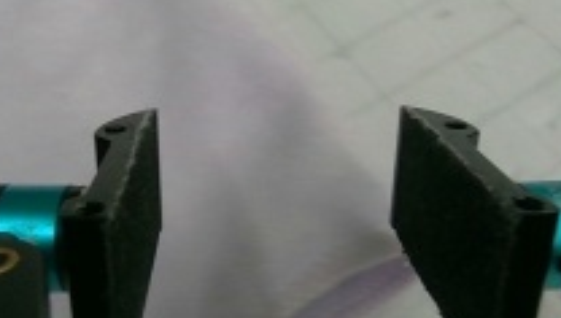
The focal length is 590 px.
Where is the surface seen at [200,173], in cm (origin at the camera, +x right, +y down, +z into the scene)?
(-2.1, 0.4, 15.1)

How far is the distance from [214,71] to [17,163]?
0.198ft

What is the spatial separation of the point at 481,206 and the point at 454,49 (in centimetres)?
9.6

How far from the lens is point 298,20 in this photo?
173 mm

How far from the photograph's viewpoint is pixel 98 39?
173 millimetres

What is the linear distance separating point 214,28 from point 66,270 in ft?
0.372

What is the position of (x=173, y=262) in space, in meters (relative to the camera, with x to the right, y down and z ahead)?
(-0.026, 0.025, 0.141)

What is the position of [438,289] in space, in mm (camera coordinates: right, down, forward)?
(23, 20, 93)

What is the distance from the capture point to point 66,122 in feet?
0.523

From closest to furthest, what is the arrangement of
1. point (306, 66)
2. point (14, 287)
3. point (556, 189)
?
point (14, 287), point (556, 189), point (306, 66)

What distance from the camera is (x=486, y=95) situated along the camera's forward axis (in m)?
0.160

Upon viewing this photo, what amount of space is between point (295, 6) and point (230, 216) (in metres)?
0.069

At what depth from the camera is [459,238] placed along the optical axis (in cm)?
8.6

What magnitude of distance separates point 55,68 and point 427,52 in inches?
4.23

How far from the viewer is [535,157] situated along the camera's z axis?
154mm

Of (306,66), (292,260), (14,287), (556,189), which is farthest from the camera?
(306,66)

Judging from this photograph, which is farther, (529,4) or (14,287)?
(529,4)

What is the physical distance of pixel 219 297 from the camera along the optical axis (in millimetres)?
137

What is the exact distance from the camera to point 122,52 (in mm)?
170

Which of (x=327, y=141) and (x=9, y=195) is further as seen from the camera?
(x=327, y=141)

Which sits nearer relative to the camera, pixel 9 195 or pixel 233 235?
pixel 9 195

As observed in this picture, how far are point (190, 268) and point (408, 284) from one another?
5.0 cm

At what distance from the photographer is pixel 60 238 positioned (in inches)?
2.92
